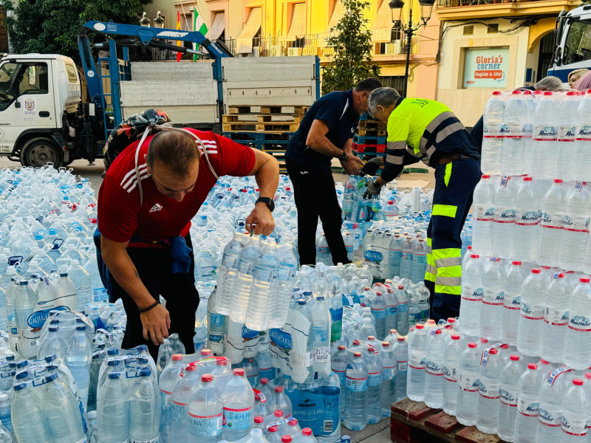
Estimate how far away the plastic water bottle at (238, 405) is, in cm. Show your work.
Endpoints: (238, 368), (238, 439)
Physical size: about 33.9 cm
Size in the image = 439 - 368 = 71 px
Focal length: about 570 px
Distance from the camera = focal length * physical size / size in the image = 570 * 33.9 / 71 = 272.2 cm
